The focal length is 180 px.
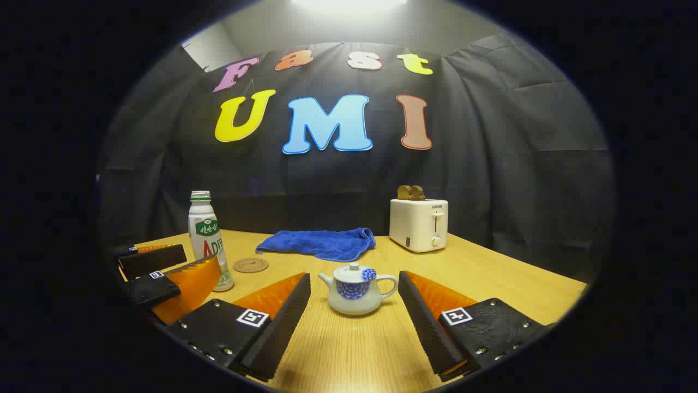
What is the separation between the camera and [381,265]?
1.263 feet

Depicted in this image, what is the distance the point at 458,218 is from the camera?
68.7 cm

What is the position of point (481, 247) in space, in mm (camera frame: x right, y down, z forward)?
(414, 164, 414)

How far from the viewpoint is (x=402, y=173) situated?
0.699m

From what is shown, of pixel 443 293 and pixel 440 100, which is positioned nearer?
pixel 443 293

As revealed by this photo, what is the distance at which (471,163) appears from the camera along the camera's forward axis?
25.41 inches

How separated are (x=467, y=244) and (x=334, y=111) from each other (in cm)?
79.0

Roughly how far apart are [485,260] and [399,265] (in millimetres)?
232

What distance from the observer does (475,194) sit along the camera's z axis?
2.074 ft

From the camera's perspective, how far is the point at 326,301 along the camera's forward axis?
230 mm

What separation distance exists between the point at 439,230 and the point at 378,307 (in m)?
0.326

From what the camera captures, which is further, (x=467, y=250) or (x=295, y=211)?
(x=295, y=211)

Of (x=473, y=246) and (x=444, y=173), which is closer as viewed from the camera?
(x=473, y=246)

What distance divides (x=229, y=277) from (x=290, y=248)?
24.4cm

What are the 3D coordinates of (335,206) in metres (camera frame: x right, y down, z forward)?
(-0.058, 0.020, 0.684)

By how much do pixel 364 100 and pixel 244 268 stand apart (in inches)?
33.65

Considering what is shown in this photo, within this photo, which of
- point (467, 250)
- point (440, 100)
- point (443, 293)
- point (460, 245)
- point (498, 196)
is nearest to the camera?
point (443, 293)

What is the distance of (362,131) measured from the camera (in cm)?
67.6

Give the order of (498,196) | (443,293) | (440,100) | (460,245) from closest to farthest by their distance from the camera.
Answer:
(443,293), (460,245), (498,196), (440,100)

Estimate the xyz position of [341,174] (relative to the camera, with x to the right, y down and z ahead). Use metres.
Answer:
(-0.034, -0.120, 0.677)

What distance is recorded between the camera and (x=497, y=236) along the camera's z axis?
20.94 inches

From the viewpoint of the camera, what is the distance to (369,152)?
68.3 cm

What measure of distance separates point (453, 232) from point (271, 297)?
80.8cm
